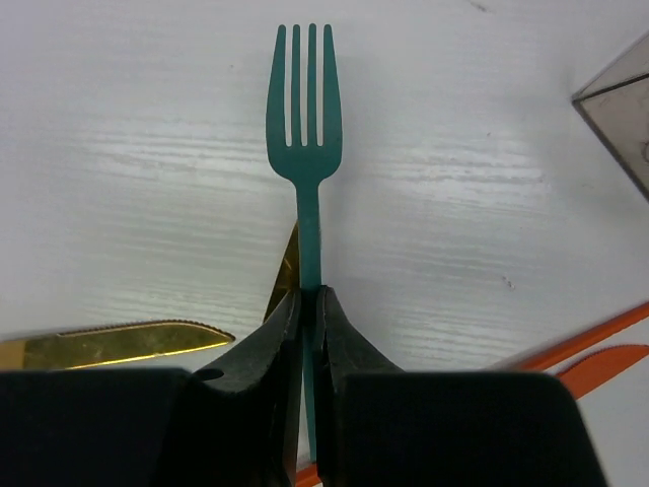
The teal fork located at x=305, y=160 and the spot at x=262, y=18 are 6 centimeters apart.
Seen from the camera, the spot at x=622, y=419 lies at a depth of 17 centimeters.
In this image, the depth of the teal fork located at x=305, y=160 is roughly 13 centimeters.
